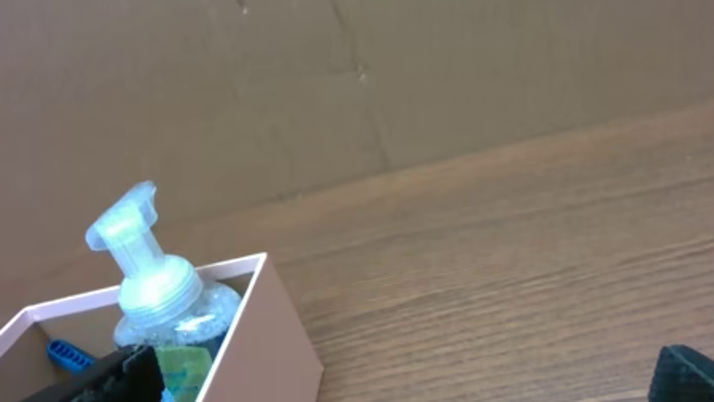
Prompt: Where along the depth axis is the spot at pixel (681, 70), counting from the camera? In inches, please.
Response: 21.1 in

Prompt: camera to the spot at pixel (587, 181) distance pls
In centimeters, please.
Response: 47.7 cm

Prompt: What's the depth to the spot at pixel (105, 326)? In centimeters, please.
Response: 37.6 cm

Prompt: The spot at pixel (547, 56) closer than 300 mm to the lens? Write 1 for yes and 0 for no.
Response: 0

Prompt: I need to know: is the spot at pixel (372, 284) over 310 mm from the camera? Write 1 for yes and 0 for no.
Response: 1

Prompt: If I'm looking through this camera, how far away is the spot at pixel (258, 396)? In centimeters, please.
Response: 28.6 cm

